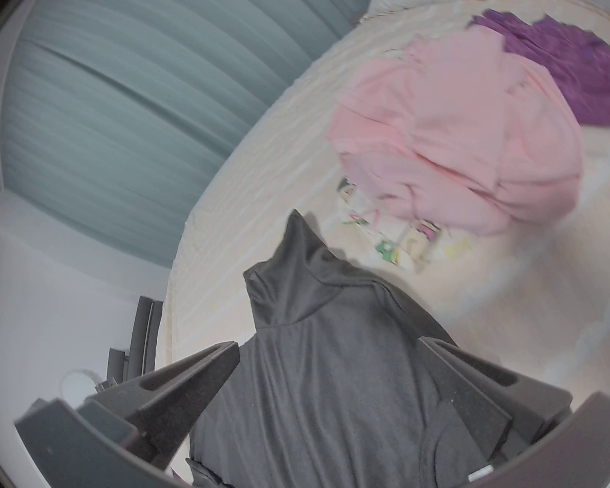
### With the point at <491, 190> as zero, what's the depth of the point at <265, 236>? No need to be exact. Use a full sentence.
The additional distance from the camera to the point at <265, 236>, beyond the point at <491, 190>, is 26 cm.

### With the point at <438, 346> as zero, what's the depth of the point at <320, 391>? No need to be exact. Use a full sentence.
The additional distance from the camera to the point at <320, 391>, beyond the point at <438, 346>, is 9 cm.

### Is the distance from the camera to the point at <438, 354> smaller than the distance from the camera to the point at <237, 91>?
Yes.

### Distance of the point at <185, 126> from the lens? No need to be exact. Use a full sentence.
The camera is separated from the point at <185, 126> by 111 cm.

